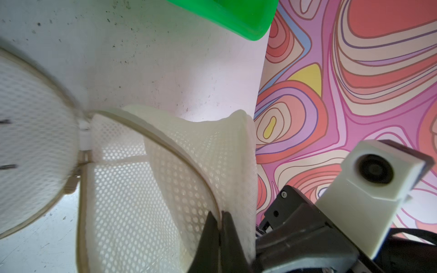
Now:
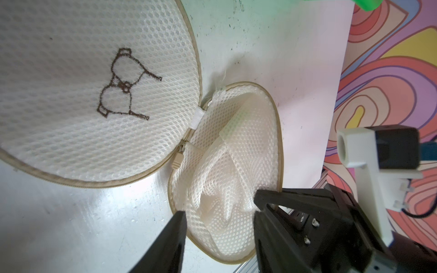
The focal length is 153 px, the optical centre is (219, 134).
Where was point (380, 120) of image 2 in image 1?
[284, 131]
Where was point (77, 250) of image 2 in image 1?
out of view
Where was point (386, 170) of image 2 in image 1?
moved
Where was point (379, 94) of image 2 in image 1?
[285, 109]
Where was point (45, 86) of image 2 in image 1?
out of view
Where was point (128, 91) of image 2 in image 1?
out of view
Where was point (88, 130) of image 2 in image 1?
out of view
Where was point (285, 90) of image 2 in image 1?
[195, 96]
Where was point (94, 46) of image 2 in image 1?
out of view
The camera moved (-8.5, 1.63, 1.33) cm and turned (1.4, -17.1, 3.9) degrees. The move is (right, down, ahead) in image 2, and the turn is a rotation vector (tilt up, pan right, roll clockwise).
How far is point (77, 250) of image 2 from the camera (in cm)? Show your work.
In image 1: out of view, so can't triangulate
Depth by eye ≈ 13.8 cm
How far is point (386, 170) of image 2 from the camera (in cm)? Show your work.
In image 1: it moved, so can't triangulate
Depth by eye ≈ 12.9 cm
